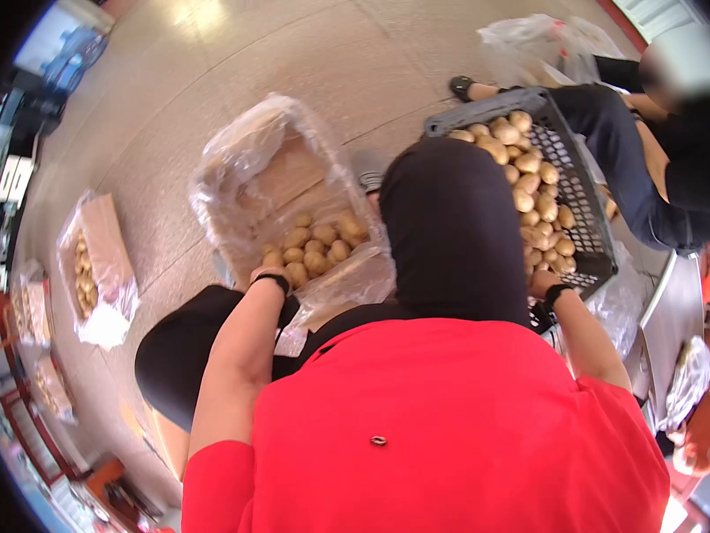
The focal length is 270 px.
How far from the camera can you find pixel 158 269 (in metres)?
0.755

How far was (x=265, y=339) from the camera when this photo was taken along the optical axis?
1.178 feet

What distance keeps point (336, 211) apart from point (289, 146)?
23.0cm

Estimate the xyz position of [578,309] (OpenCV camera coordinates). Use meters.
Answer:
(0.372, 0.071, 0.339)

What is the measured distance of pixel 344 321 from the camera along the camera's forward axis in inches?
14.28

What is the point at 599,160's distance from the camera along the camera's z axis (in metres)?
0.432

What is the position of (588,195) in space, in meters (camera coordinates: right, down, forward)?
(0.535, -0.169, 0.442)

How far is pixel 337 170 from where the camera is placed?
0.523 m

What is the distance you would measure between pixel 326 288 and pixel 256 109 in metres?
0.422

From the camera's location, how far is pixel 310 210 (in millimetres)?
704

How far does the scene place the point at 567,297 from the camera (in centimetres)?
37.5

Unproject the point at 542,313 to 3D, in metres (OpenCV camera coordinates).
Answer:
(0.386, 0.096, 0.461)

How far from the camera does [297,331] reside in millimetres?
563

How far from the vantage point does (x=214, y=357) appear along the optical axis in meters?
0.295
